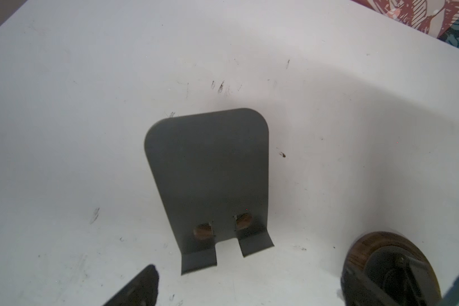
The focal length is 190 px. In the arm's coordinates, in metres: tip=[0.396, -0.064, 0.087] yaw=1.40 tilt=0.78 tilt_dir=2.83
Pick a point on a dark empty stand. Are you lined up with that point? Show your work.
Dark empty stand: pixel (210, 180)
Going straight down, the gripper lands at: (234, 254)
Offset right in the image ≈ -0.021 m
Offset up in the image ≈ 0.046 m
Image right, in the arm's axes = (cos(yaw), sin(yaw)) = (cos(1.40), sin(1.40)) = (0.170, 0.985)
Image up, in the arm's axes = (-sin(yaw), cos(yaw)) = (-0.985, 0.170)
Move = offset right × image right + offset up × image up = -0.021 × (0.170, 0.985) + 0.046 × (-0.985, 0.170) = (-0.049, -0.013) m
Target = tip + move = (0.396, -0.064) + (-0.049, -0.013) = (0.347, -0.077) m
Distance to move = √((-0.049)² + (-0.013)²) = 0.051 m
Lined up (within 0.02 m)? 0.051 ≥ 0.02, so no
